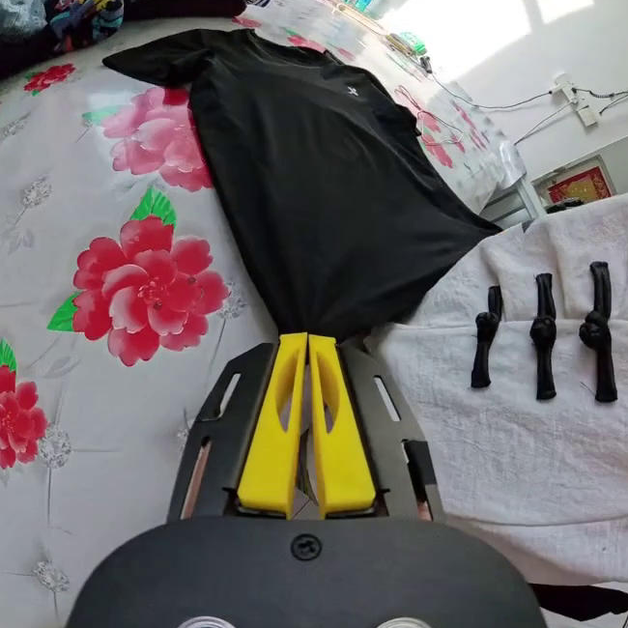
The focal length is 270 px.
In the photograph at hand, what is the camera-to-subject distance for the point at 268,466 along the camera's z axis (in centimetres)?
6.5

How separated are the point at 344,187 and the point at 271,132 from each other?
0.121 metres

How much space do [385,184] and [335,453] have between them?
417 millimetres

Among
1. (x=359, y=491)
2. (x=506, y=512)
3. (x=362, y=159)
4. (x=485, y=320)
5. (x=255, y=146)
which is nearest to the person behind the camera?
(x=359, y=491)

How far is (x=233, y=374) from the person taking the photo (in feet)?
0.316

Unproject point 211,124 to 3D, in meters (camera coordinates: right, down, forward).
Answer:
(-0.124, -0.234, 0.276)

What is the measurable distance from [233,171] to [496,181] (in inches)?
45.97

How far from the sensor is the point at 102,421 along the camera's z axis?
15.8 centimetres

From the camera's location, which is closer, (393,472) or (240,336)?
(393,472)

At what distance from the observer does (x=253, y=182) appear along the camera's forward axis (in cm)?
28.2

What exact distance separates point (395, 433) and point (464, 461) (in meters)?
0.109

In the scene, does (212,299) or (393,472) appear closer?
(393,472)

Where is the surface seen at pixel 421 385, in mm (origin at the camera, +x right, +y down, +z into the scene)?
(80, 52, 187)

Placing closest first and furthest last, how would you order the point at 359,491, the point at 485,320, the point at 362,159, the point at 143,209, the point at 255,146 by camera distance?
1. the point at 359,491
2. the point at 485,320
3. the point at 143,209
4. the point at 255,146
5. the point at 362,159

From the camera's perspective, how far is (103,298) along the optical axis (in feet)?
0.608

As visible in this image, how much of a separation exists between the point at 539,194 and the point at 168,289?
1910 mm

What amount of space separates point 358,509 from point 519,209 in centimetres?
191.6

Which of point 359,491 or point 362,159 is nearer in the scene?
point 359,491

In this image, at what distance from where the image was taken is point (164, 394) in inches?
7.40

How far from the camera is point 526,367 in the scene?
0.453 feet

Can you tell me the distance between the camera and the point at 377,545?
4.2cm

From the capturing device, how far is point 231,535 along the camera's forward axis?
4.3 cm

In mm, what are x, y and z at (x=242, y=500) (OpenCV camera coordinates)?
(-18, 46, 56)
